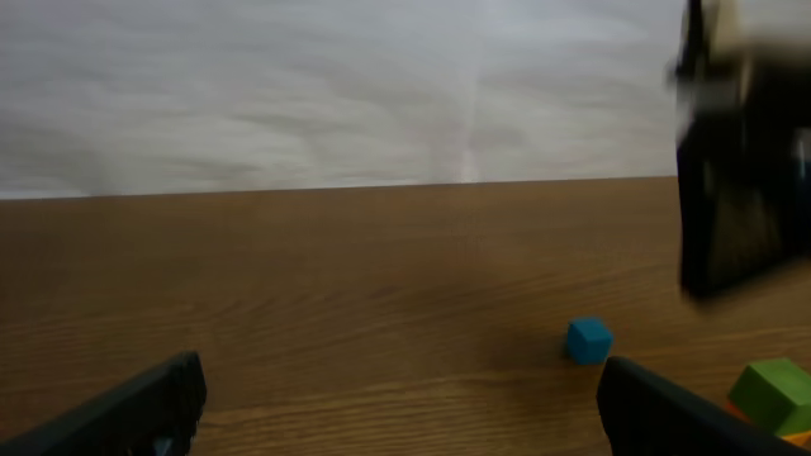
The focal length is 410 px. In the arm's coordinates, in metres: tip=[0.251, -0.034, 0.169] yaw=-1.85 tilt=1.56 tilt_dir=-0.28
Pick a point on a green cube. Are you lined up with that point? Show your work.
Green cube: at (773, 388)
Spot straight below the gripper: below the image
Gap right in the image: about 0.192 m
Gap up in the image: about 0.091 m
Image right, in the arm's axes = (cos(yaw), sin(yaw)) = (cos(-1.85), sin(-1.85)) = (-0.276, -0.961)
Image up, in the arm's axes = (-sin(yaw), cos(yaw)) = (0.961, -0.276)
Move = gap right * image right + gap up * image up = 0.192 * (-0.276, -0.961) + 0.091 * (0.961, -0.276) = (0.034, -0.210) m
Goal = tip + move = (0.251, -0.034) + (0.034, -0.210) = (0.285, -0.244) m
Distance to move = sqrt(0.034^2 + (-0.210)^2) = 0.213 m
Lined up (within 0.02 m)? 0.213 >= 0.02, so no
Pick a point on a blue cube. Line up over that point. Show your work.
Blue cube: at (587, 341)
Spot straight below the gripper: below the image
Gap right in the image: about 0.152 m
Gap up in the image: about 0.195 m
Image right, in the arm's axes = (cos(yaw), sin(yaw)) = (cos(-1.85), sin(-1.85)) = (-0.276, -0.961)
Image up, in the arm's axes = (-sin(yaw), cos(yaw)) = (0.961, -0.276)
Move = gap right * image right + gap up * image up = 0.152 * (-0.276, -0.961) + 0.195 * (0.961, -0.276) = (0.145, -0.200) m
Goal = tip + move = (0.251, -0.034) + (0.145, -0.200) = (0.396, -0.234) m
Distance to move = sqrt(0.145^2 + (-0.200)^2) = 0.247 m
Lined up before the move (within 0.02 m)? 0.247 >= 0.02, so no
